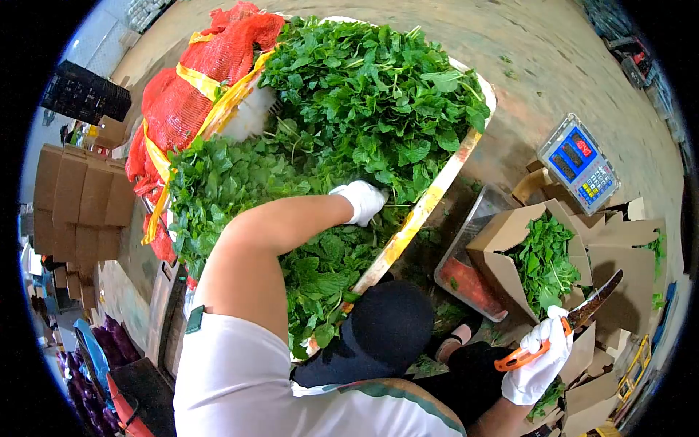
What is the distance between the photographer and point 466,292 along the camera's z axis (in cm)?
54.4

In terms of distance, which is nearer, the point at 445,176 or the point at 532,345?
the point at 532,345

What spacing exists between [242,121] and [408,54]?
393 millimetres

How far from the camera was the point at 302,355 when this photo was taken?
0.25 m

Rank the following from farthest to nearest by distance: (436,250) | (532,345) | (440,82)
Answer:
1. (436,250)
2. (440,82)
3. (532,345)

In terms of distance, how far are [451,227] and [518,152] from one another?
0.39m

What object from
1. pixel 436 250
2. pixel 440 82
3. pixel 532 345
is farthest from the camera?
pixel 436 250

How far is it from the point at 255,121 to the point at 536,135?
954mm

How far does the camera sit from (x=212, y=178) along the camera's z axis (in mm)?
328

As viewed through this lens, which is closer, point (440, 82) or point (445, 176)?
point (440, 82)

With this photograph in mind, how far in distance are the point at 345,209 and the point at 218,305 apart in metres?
0.27

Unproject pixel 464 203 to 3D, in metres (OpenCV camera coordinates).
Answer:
(0.345, -0.066, 0.658)

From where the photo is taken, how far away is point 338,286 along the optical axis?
312 millimetres

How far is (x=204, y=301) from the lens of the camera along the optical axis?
0.450 ft

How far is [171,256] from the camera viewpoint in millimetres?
459

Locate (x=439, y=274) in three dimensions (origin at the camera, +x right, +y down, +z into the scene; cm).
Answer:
(22.3, 13.6, 56.3)

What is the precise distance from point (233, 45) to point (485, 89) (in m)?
0.56

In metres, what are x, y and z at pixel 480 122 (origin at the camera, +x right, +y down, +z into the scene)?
(0.195, -0.160, 0.287)

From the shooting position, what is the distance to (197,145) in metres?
0.35

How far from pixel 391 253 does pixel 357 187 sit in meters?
0.16

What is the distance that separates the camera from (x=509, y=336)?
0.58 meters

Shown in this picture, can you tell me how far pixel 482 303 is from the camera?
1.761 feet
